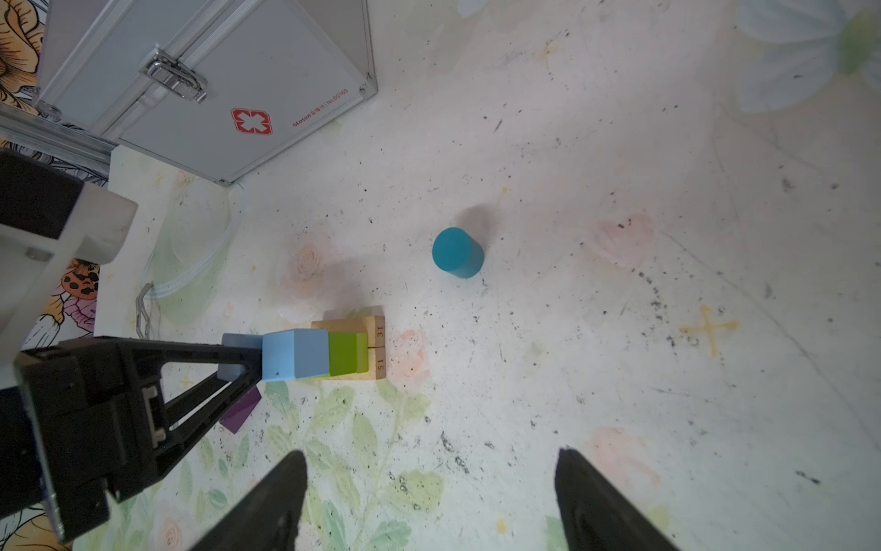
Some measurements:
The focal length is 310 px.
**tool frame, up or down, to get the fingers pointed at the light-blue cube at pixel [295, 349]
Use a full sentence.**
To aim directly at the light-blue cube at pixel [295, 349], the end effector must shift, in its own frame, down.

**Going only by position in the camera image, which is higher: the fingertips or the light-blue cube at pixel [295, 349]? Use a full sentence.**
The light-blue cube at pixel [295, 349] is higher in the camera image.

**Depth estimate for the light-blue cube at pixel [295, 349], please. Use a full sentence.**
The light-blue cube at pixel [295, 349] has a depth from the camera of 0.194 m.

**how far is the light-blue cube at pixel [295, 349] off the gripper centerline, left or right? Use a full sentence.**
To be in line with the light-blue cube at pixel [295, 349], the fingertips should slide 0.084 m left.

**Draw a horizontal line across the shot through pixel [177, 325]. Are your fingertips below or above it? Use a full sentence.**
The fingertips appear below pixel [177, 325] in the shot.

